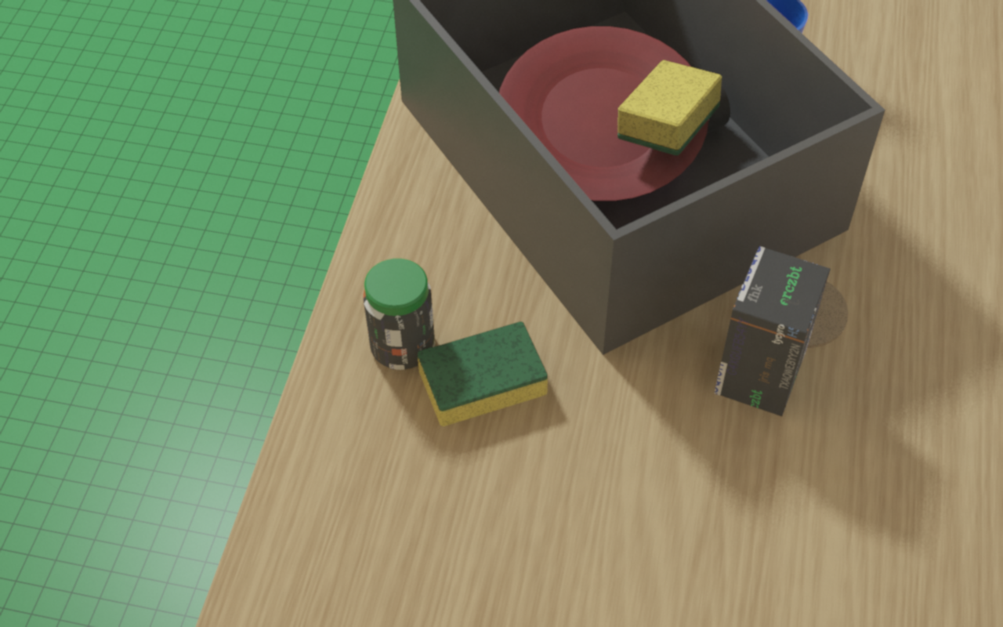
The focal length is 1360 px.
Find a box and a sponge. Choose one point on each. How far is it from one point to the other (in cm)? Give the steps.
Box: pixel (770, 330), depth ≈ 116.0 cm
Sponge: pixel (482, 373), depth ≈ 124.0 cm
Gap across the image ≈ 25.1 cm
Depth gap = 124.0 - 116.0 = 8.0 cm
Total distance = sqrt(gap across the image^2 + depth gap^2) = sqrt(25.1^2 + 8.0^2) = 26.3 cm
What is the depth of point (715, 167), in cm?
143.1
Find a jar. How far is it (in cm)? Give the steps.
Pixel: (398, 313)
Edge pixels: (366, 318), (431, 309)
Size in pixels = sqrt((431 - 366)^2 + (318 - 309)^2) = 66 px
True size ≈ 5.9 cm
Distance from the camera = focal length * true size / size in pixels = 1360 * 5.9 / 66 = 121.6 cm
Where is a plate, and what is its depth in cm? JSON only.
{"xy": [585, 103], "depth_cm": 139.2}
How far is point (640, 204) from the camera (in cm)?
140.0
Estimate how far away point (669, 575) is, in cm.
115.3
